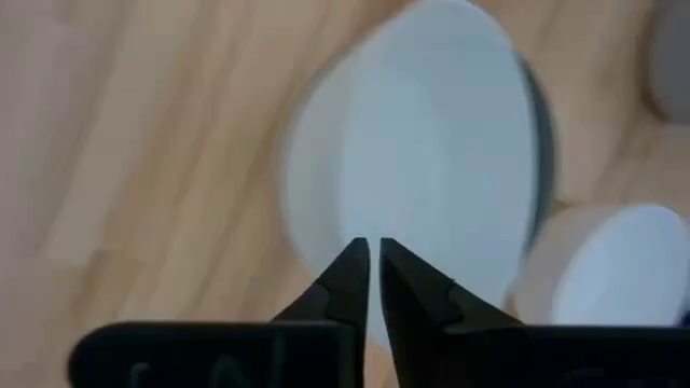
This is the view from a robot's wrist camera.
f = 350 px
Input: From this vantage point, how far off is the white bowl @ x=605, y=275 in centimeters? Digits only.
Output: 34.6
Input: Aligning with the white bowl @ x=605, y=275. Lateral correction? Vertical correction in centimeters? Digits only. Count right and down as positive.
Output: (24.7, 13.6)
